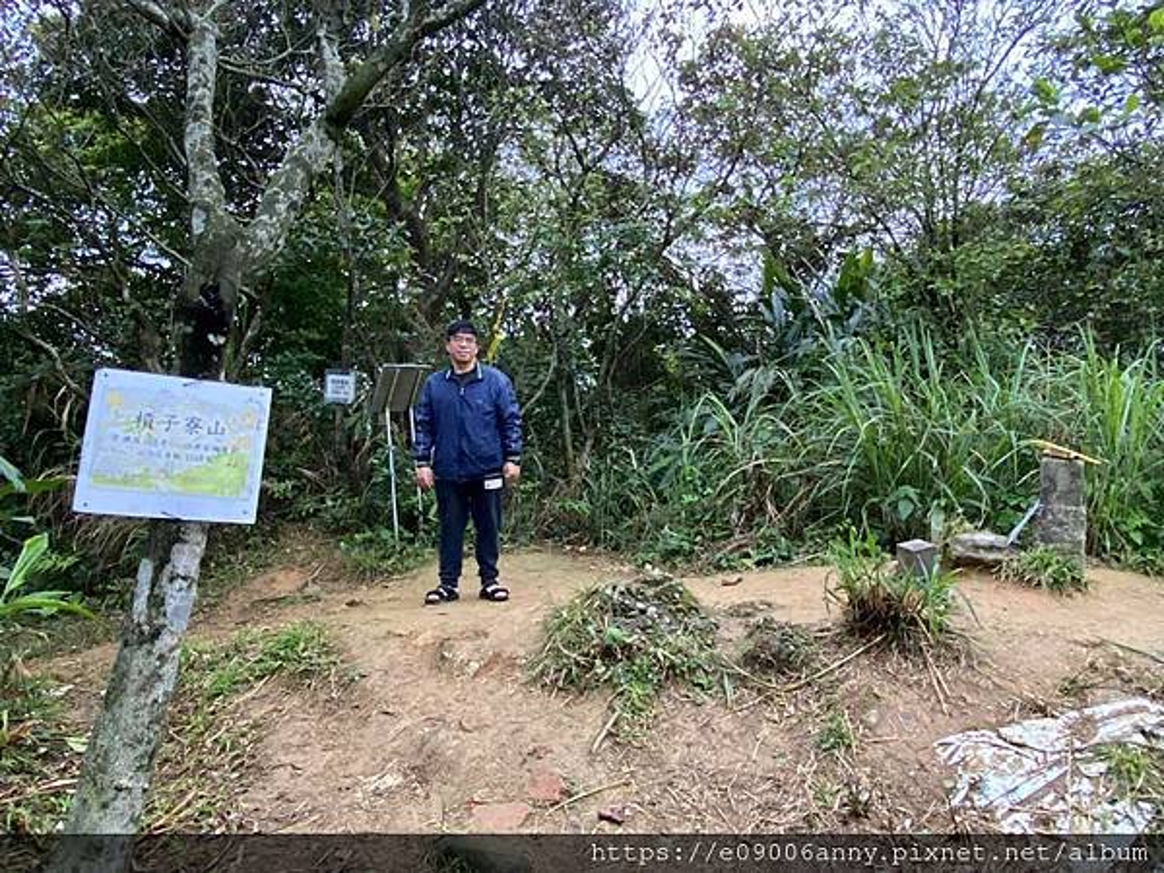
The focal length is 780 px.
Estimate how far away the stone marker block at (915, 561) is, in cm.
325.2
